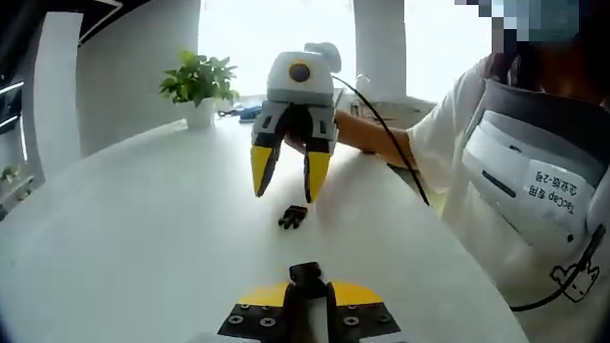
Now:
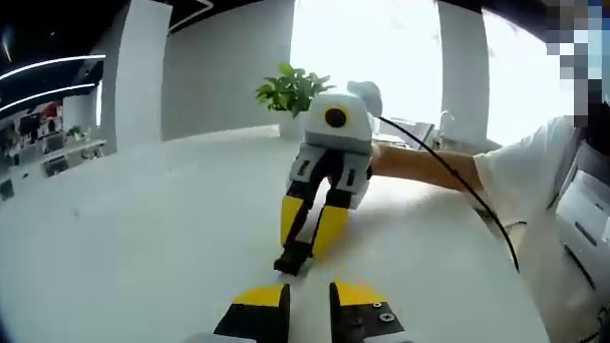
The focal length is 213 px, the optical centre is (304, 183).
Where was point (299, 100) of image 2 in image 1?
[201, 88]
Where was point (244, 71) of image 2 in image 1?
[154, 69]
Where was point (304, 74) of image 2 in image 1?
[204, 60]
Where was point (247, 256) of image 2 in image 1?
[131, 265]
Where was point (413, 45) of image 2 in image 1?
[324, 16]
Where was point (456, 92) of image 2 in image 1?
[371, 56]
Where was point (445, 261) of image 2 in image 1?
[347, 232]
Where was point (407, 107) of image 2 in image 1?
hidden
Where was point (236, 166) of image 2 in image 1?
[137, 171]
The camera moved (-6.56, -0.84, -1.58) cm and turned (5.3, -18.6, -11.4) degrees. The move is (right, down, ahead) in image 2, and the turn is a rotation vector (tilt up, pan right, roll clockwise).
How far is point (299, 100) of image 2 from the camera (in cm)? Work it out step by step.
Match in image 1: (201, 88)
Lens distortion: too large to triangulate
Depth by eye ≈ 91.9 cm
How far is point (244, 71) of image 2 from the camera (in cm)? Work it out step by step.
Match in image 1: (154, 69)
Lens distortion: too large to triangulate
Depth by eye ≈ 252.5 cm
